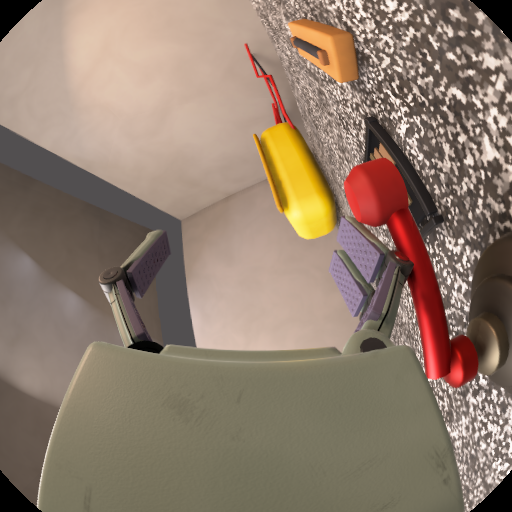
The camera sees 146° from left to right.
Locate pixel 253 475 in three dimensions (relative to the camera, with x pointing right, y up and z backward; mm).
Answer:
(0, -33, -17)

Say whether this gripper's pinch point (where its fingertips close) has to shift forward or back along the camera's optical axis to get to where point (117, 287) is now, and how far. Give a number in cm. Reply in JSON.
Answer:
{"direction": "back", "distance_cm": 5.0}

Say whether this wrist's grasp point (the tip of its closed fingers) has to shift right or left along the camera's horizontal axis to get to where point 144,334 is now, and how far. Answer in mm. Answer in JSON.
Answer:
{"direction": "left", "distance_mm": 36}

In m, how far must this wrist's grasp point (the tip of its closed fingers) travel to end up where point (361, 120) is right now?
0.25

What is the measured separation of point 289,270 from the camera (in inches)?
70.77

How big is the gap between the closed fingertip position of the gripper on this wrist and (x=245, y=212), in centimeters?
205.3

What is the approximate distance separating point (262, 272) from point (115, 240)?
73.86 inches

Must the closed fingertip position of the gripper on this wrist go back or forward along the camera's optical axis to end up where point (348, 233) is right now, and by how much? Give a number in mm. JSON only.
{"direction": "back", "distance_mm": 18}

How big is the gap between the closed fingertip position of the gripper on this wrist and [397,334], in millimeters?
464

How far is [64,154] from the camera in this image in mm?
984

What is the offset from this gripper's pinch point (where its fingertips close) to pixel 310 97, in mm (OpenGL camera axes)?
(141, 395, -256)

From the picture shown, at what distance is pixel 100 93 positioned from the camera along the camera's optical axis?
2.382ft

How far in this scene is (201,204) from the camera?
90.80 inches

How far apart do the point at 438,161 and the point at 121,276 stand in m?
0.23

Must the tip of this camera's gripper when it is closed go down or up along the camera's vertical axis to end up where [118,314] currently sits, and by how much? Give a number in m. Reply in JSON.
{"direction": "down", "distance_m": 0.032}

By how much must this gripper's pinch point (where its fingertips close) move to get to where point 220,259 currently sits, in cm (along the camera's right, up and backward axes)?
(-37.6, -4.5, -199.2)

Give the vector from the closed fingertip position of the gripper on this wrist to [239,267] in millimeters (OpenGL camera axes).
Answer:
(-163, -123, -1878)

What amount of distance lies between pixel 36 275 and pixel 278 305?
2.35 meters

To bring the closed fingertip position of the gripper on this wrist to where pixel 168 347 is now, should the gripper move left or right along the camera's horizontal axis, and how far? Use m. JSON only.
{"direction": "left", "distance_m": 0.019}

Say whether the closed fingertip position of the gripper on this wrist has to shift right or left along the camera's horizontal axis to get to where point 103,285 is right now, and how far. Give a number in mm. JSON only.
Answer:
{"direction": "left", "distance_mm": 70}
